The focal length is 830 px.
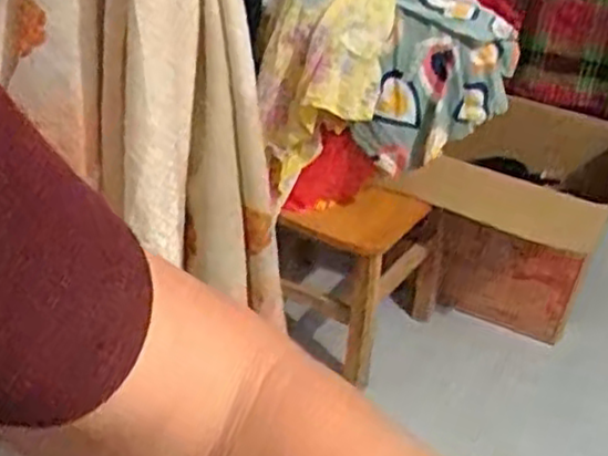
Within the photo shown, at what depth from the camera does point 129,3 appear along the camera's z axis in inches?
26.59

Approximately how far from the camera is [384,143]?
114.8 cm

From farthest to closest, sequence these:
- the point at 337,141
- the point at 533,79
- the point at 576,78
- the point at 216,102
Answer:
the point at 576,78 > the point at 533,79 > the point at 337,141 > the point at 216,102

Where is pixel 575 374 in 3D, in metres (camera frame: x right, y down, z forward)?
(0.459, 0.249, 1.442)

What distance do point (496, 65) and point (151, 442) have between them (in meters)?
0.907

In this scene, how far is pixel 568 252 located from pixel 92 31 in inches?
33.86

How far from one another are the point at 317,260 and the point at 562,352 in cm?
44.3

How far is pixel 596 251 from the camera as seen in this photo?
1316 millimetres

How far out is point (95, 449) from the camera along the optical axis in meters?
0.321

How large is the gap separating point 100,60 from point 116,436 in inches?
18.80

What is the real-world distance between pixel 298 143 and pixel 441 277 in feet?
1.597

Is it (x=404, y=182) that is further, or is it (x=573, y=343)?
(x=573, y=343)

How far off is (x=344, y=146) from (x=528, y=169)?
0.531 m

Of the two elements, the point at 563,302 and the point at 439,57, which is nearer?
the point at 439,57

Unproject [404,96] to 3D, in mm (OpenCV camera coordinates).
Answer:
(138, -180, 1151)

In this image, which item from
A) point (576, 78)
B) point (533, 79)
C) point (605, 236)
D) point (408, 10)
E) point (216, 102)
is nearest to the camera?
point (216, 102)

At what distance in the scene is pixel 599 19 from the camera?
58.04 inches

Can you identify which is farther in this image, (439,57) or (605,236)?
(605,236)

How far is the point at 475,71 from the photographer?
1086 millimetres

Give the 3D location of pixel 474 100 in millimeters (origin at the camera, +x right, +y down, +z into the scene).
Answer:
(225, -170, 1115)

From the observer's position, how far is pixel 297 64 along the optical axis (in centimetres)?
106.5

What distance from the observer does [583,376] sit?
1437 millimetres

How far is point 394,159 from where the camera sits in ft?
3.767
